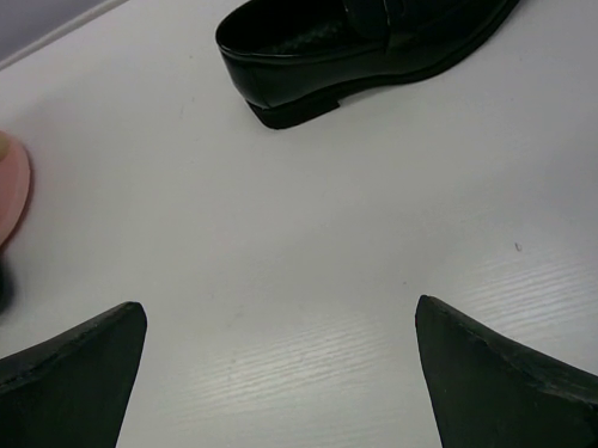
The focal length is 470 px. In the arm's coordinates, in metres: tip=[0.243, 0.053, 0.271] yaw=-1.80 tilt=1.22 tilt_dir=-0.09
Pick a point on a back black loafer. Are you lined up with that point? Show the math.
Back black loafer: at (366, 24)
Going straight down, the gripper lands at: (408, 365)
Offset right in the image ≈ 0.004 m
Offset up in the image ≈ 0.252 m
Image right, in the arm's axes = (cos(yaw), sin(yaw)) = (cos(-1.80), sin(-1.80)) = (-0.227, -0.974)
Image up, in the arm's axes = (-sin(yaw), cos(yaw)) = (0.974, -0.227)
Move = offset right · image right + offset up · image up = 0.004 · (-0.227, -0.974) + 0.252 · (0.974, -0.227) = (0.245, -0.061) m
New position = tip + move = (0.243, 0.053) + (0.245, -0.061) = (0.488, -0.008) m
Length of the move = √(0.245² + (-0.061)²) = 0.252 m
Lined up (within 0.02 m)? 0.252 ≥ 0.02, so no
